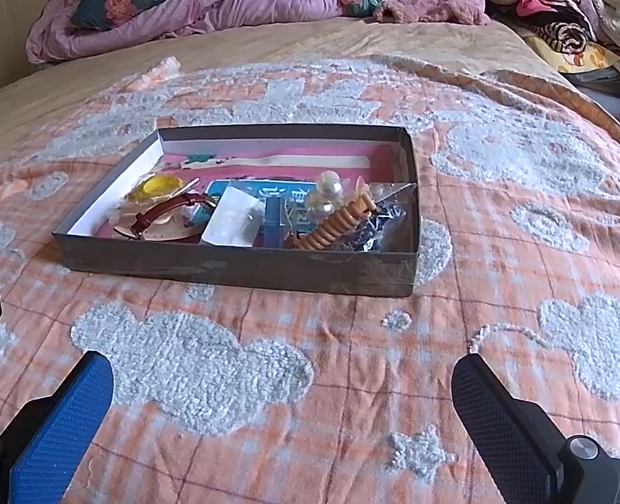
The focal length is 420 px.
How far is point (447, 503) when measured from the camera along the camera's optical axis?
0.181 metres

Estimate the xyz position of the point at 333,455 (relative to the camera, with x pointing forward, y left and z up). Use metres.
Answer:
(0.210, -0.014, -0.110)

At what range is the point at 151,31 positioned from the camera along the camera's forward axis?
140.2 cm

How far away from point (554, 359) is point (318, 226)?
19.7 centimetres

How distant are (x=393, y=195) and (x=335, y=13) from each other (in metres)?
1.399

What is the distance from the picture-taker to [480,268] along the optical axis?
0.304 m

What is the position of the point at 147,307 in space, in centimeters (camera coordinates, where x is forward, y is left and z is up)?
(30.0, 12.2, -4.3)

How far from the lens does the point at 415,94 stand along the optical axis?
26.03 inches

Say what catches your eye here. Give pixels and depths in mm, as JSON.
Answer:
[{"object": "orange spiral", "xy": [340, 223], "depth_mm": 306}]

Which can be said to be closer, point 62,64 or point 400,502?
point 400,502

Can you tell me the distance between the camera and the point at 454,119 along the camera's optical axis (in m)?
0.558

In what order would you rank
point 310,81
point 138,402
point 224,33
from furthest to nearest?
point 224,33, point 310,81, point 138,402

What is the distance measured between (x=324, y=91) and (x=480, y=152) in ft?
1.041

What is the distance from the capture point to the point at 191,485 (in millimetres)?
199

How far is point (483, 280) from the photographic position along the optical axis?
29.4 centimetres

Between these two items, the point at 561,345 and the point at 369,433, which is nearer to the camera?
the point at 369,433

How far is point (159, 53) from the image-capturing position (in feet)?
3.926

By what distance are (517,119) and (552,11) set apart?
3.782ft
